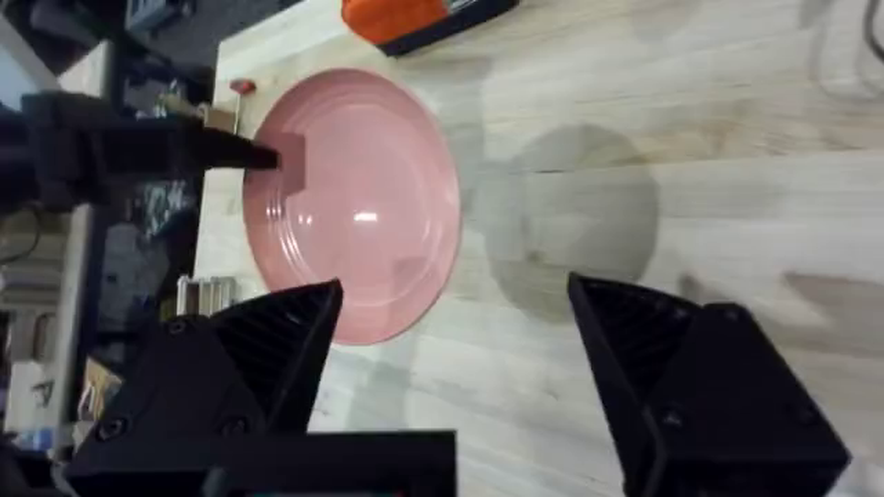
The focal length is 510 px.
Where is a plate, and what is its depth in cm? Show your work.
Location: (351, 211)
Opposite edges: (351, 69), (351, 343)
Span in the image = 343 - 69 = 274 px
Physical span: about 16.5 cm
Distance = focal length * physical span / span in the image = 510 * 16.5 / 274 = 30.7 cm
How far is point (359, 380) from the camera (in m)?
0.66
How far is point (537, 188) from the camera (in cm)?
50.4
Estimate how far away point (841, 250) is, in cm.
34.1
